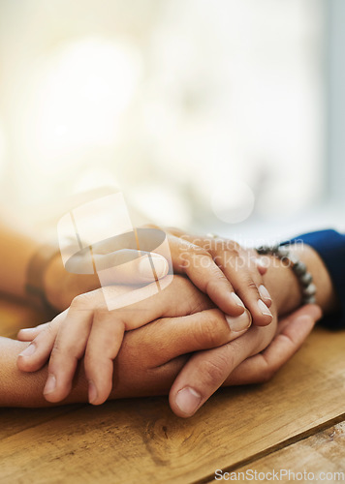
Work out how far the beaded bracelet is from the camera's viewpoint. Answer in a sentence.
The picture puts the beaded bracelet at a depth of 50.4cm.

